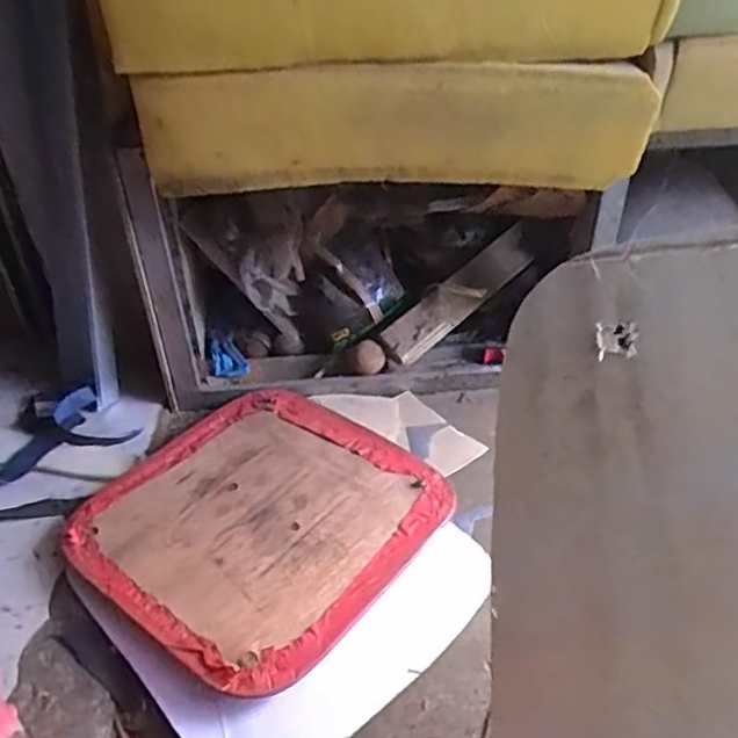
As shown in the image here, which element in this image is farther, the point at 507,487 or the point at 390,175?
the point at 390,175

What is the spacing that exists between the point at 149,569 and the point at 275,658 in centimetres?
17.3

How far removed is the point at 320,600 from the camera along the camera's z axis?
685 mm

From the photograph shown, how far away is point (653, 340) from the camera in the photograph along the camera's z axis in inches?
11.35

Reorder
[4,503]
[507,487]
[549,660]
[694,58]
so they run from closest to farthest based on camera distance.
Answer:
[549,660] → [507,487] → [694,58] → [4,503]

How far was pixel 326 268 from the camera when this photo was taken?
98.7cm

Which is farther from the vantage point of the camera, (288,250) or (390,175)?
(288,250)

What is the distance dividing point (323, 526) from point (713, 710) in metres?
0.552

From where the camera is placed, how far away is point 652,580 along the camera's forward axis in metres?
0.257

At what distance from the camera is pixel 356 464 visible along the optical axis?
842mm

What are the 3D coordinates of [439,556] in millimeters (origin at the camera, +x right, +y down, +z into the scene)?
(78, 209, 755)

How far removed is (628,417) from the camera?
11.05 inches

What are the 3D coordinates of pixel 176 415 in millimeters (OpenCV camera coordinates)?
(-266, 65, 941)

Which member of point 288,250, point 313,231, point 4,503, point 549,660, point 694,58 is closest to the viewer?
point 549,660

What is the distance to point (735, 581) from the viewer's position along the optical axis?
247 millimetres

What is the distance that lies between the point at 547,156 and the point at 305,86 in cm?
27.7

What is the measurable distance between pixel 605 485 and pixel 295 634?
1.512 ft

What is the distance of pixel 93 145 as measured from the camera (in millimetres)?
713

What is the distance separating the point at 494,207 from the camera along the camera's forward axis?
2.950 ft

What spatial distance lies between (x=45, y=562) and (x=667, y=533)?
0.688m

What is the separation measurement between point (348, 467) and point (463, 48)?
49.0 cm

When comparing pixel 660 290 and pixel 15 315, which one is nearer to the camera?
pixel 660 290

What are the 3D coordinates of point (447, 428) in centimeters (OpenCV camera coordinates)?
(10.7, 8.2, 92.5)
